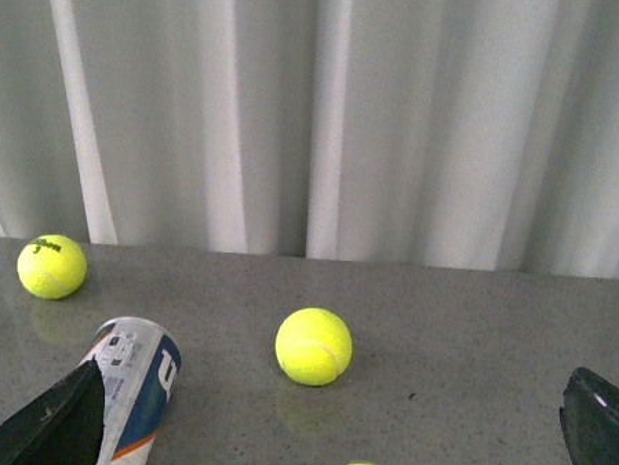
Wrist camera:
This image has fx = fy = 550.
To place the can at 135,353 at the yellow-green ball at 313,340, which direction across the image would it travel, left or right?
Right.
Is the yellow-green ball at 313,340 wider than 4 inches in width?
No.
